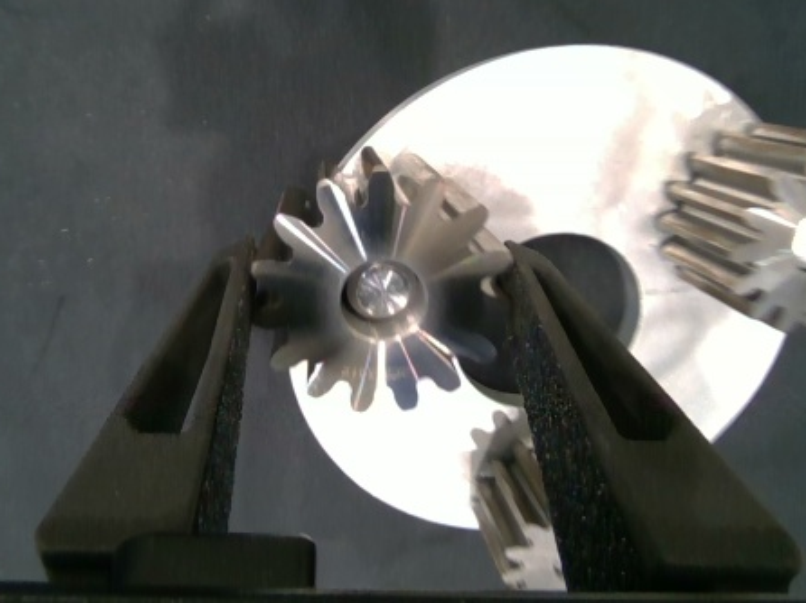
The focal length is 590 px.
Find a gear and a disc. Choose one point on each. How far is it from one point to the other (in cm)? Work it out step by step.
Gear: at (373, 296), depth ≈ 11.3 cm
Disc: at (562, 127), depth ≈ 13.7 cm
Gap in the image plane ≈ 6.0 cm
Depth gap = 13.7 − 11.3 = 2.4 cm
Total distance = √(gap in the image plane² + depth gap²) = √(6.0² + 2.4²) = 6.5 cm
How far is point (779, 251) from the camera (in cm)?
12.2
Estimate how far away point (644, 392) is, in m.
0.086
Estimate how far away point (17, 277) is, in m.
0.148
